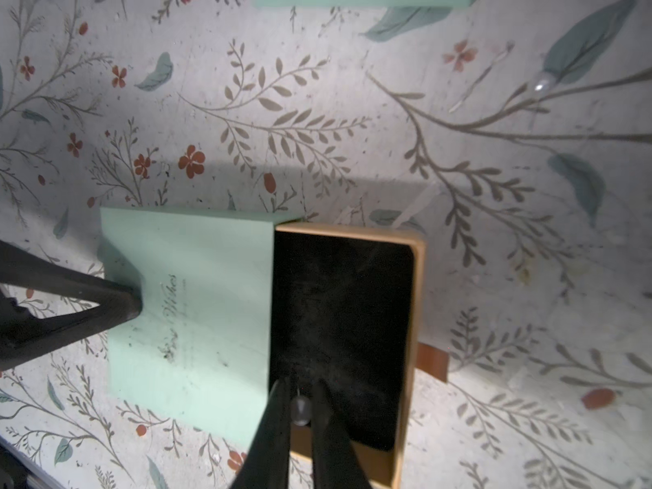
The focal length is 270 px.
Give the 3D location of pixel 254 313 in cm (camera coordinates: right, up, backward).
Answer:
(-2.8, -2.4, -10.4)

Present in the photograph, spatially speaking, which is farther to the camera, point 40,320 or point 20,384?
point 20,384

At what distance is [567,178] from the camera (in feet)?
0.354

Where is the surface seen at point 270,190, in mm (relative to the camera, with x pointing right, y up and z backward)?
(-28, 26, -136)

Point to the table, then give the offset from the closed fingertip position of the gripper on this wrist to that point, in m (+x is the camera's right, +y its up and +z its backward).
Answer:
(517, 275), offset (0.083, 0.038, -0.020)

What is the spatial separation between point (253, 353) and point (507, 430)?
112 millimetres

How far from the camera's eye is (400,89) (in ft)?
0.382

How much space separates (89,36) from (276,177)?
14.5 centimetres

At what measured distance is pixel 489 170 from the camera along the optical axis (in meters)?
0.113

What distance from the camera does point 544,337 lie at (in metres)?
0.117

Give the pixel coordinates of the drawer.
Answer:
(341,313)

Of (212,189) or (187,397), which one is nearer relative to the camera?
(187,397)

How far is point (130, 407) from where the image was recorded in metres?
0.181

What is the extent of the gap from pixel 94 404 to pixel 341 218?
223 mm

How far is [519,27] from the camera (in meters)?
0.105

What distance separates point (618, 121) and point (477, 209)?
0.049 meters

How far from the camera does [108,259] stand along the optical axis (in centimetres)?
12.0

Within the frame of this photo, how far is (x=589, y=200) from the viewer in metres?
0.107

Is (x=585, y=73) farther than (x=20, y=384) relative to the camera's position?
No
